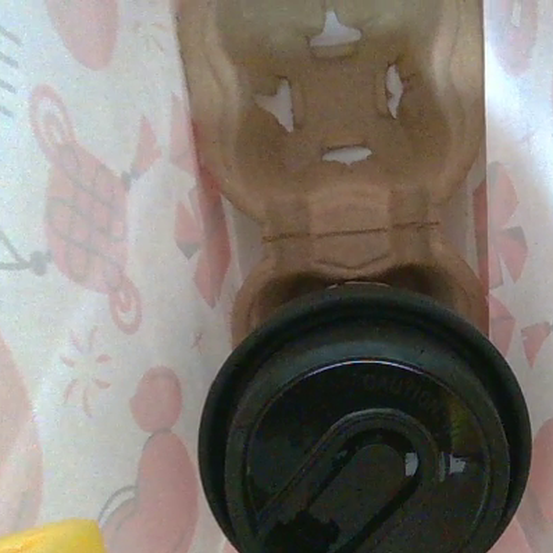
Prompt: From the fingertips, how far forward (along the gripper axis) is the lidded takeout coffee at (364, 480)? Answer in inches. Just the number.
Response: 1.4

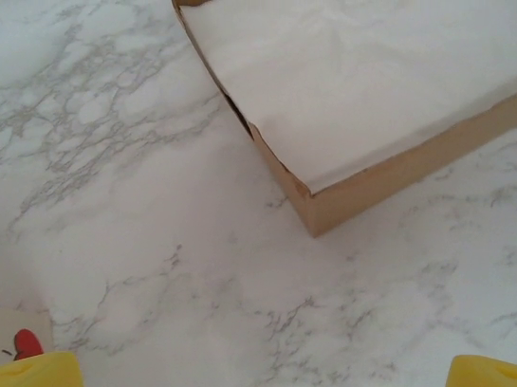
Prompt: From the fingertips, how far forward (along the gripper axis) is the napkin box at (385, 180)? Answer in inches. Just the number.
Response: 5.0

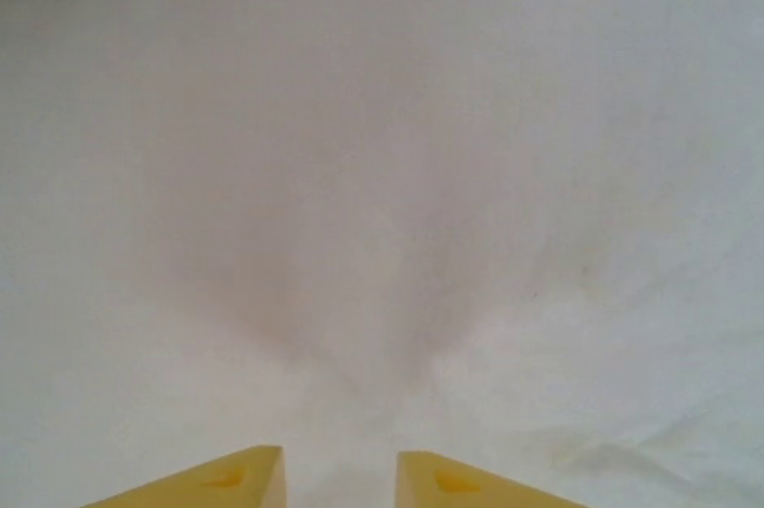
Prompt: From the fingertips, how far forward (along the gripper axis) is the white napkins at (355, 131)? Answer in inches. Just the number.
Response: 1.2

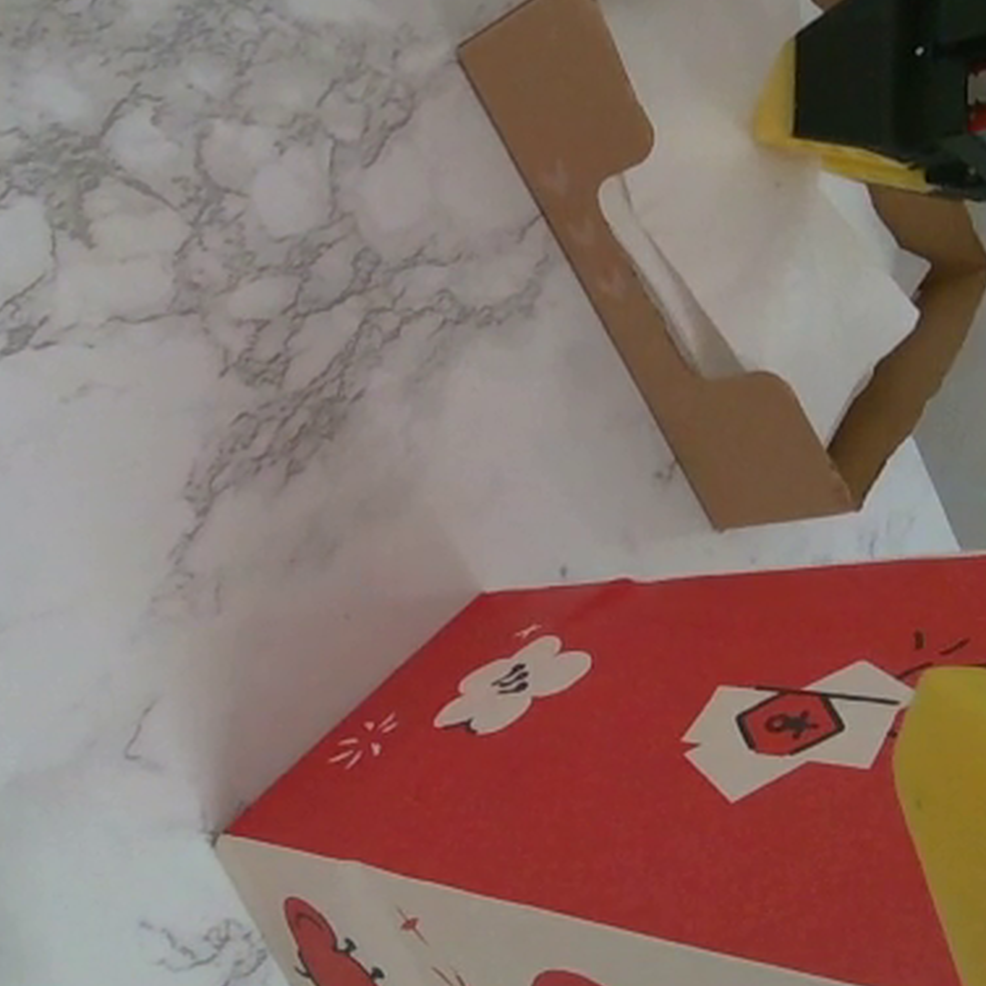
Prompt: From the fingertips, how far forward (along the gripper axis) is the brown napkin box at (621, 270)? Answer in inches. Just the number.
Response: 10.5

